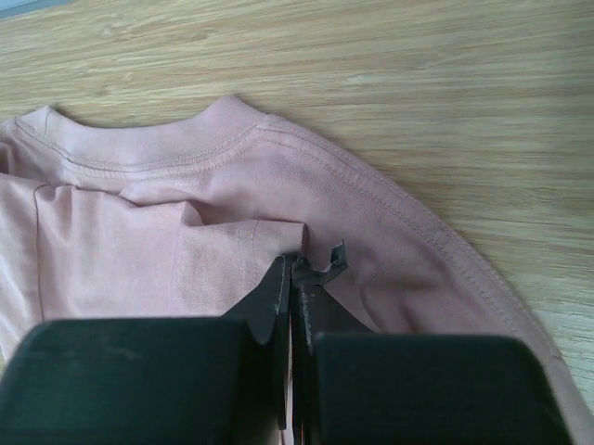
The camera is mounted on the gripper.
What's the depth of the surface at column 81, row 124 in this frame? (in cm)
around 20.7 cm

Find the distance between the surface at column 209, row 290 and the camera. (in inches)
around 6.5 in

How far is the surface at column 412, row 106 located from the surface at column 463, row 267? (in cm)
around 5.9 cm

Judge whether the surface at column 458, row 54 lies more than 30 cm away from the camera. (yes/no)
no

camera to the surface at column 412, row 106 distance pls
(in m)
around 0.130 m

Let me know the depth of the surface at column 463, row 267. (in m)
around 0.123 m

